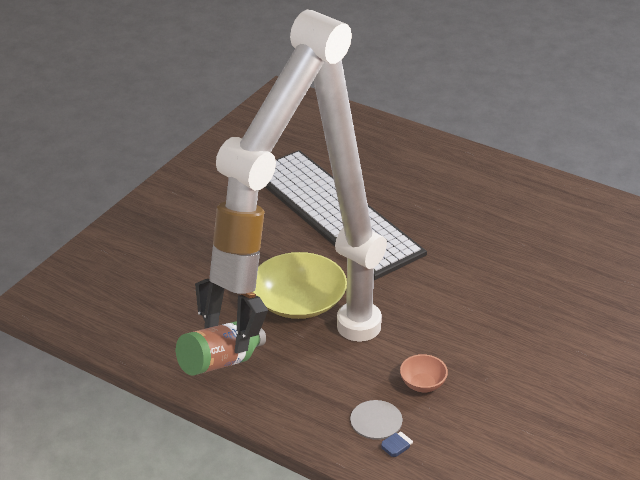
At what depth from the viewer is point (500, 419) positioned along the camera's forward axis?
2211 millimetres

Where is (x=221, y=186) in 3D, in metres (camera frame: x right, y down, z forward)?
(-0.208, -0.113, 2.740)

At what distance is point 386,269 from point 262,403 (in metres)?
0.414

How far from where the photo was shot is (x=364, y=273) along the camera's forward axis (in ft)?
7.485

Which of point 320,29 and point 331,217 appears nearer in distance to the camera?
point 320,29

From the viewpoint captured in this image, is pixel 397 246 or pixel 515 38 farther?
pixel 515 38

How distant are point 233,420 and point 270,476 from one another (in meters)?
0.971

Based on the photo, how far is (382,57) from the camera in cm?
469.7

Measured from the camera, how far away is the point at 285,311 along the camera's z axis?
7.945 ft

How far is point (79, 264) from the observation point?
2.537 meters

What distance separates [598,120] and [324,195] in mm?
1948

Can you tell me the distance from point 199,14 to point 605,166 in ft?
5.587

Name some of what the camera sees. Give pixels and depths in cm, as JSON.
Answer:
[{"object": "plug", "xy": [396, 444], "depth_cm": 215.2}, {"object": "coaster", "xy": [376, 419], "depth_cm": 220.6}]

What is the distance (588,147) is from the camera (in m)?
4.244

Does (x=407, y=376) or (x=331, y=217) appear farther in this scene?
(x=331, y=217)

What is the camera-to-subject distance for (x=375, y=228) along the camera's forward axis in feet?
8.525

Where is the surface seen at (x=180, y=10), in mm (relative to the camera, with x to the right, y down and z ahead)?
(-534, -879, 4975)

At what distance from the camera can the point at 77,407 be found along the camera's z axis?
10.909ft
